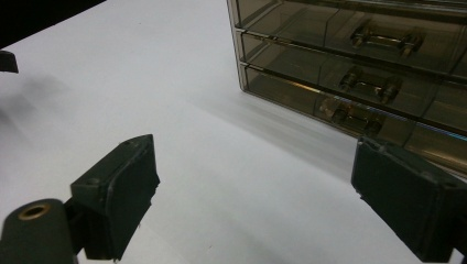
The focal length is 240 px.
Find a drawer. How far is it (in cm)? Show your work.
Position in the image: (417, 43)
Edges: (393, 62), (399, 16)
Size in pixels = sqrt((399 - 393)^2 + (62 - 16)^2) = 46 px
Actual size: about 2.6 cm
Depth = focal length * actual size / size in pixels = 240 * 2.6 / 46 = 13.6 cm
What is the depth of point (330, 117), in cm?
20.2
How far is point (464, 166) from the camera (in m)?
0.160
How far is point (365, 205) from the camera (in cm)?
16.2
